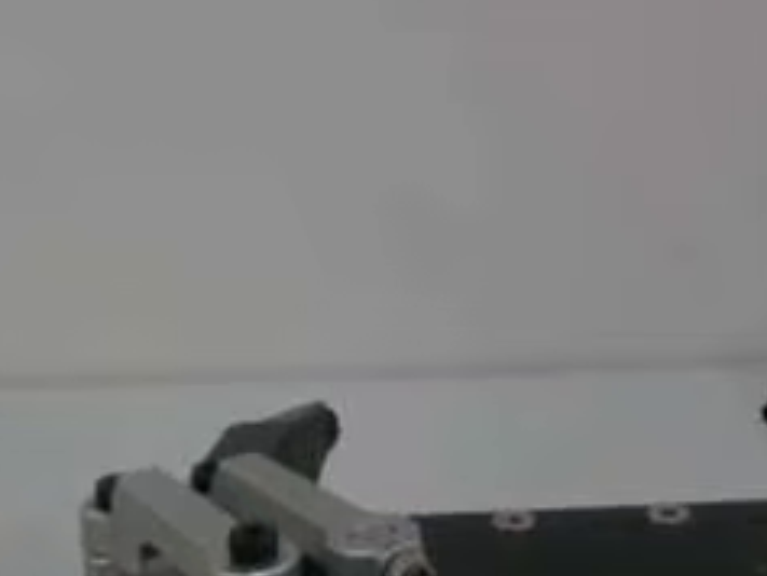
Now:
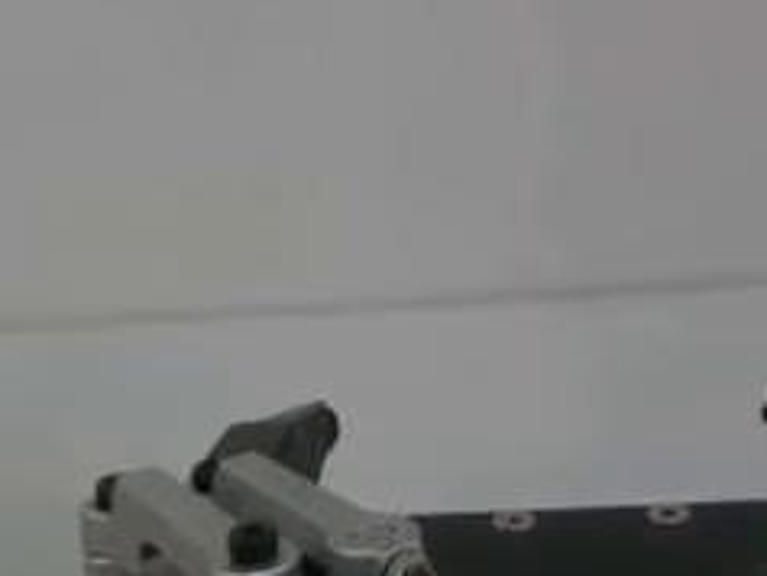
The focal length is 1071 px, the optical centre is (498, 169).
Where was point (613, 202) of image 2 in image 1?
[532, 277]
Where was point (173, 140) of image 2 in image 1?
[99, 202]
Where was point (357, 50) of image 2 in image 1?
[283, 119]
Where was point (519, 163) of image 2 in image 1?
[440, 235]
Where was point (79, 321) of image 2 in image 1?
out of view
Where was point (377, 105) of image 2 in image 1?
[301, 173]
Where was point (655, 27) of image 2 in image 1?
[574, 106]
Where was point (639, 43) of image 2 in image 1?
[558, 121]
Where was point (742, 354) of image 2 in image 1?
[649, 430]
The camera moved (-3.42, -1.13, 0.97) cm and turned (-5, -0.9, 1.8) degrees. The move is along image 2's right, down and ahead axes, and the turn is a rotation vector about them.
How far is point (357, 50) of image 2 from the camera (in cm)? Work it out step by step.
Match in image 1: (283, 119)
Lens distortion: small
Without the rotation = (283, 119) rotated by (5, 0.9, -1.8) degrees = (296, 32)
Parallax in x = 296 − 357 = -61 px
Pixels from centre = 296 − 498 = -202 px
Depth = (focal length × move right − pixels from centre × move ahead) / parallax = (1071 × (-3.42) − (-202) × 0.97) / (-61) = (-3662.82 − (-195.94)) / (-61) = -3466.88 / (-61) = 56.8 cm
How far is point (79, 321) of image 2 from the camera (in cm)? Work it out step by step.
Match in image 1: out of view, so can't triangulate
Depth by eye ≈ 61.3 cm
